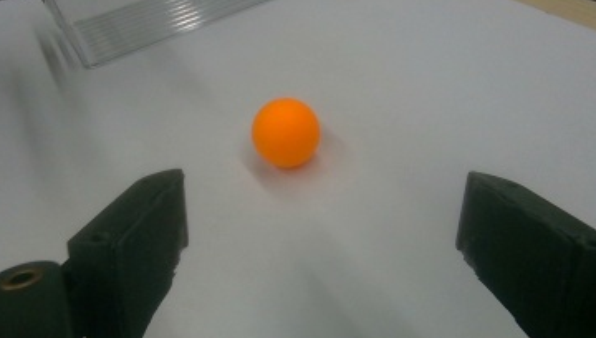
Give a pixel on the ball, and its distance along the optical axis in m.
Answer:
(285, 131), 0.197 m

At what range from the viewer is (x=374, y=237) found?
0.190 m

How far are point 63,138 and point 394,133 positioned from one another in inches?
9.02

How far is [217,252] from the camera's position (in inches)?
7.40

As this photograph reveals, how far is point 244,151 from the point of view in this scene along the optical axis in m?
0.232

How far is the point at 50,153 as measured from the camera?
0.238m

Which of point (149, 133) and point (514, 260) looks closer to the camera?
point (514, 260)

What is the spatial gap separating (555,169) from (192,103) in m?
0.240

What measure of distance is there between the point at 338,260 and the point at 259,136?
0.080m

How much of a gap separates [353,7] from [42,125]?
285 mm

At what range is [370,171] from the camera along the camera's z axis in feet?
0.717

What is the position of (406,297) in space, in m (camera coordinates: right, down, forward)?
(0.051, 0.060, 0.170)

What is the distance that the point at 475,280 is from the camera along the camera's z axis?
0.174 meters

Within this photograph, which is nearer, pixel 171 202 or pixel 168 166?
pixel 171 202

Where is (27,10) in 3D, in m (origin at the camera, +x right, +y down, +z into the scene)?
(-0.291, -0.170, 0.373)

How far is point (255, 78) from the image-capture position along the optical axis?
0.921 feet

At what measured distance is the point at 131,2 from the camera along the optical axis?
1.210 ft

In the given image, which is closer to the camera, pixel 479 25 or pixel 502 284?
pixel 502 284
